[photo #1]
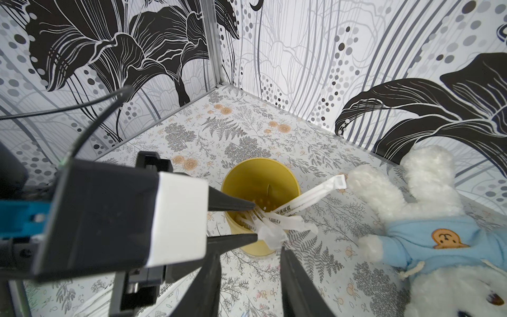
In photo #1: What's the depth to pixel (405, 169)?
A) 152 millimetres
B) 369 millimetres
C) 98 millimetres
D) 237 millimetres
B
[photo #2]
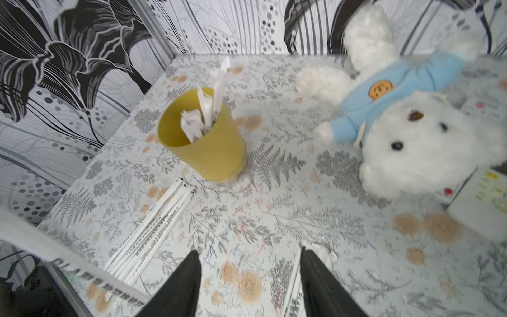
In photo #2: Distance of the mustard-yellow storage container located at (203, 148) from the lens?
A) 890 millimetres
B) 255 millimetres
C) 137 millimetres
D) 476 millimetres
B
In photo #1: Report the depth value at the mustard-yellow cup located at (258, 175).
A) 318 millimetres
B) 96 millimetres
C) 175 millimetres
A
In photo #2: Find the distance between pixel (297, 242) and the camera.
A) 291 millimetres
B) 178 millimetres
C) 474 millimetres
A
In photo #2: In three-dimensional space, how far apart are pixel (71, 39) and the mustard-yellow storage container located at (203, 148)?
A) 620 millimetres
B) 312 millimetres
A
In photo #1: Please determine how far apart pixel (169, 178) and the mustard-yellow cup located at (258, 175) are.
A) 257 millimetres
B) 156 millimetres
A
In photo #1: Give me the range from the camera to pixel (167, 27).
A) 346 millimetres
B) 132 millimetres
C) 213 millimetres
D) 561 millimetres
D
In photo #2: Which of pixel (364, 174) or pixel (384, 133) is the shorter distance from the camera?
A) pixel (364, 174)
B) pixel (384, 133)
B
